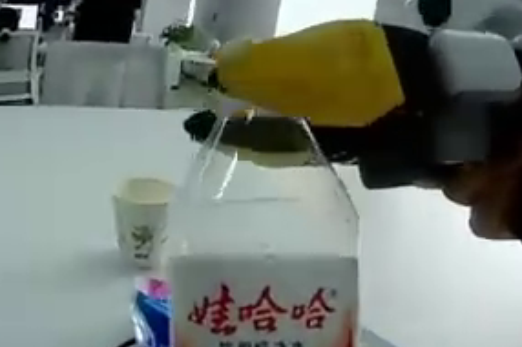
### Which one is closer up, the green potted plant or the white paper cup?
the white paper cup

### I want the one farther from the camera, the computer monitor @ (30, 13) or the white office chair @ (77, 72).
the computer monitor

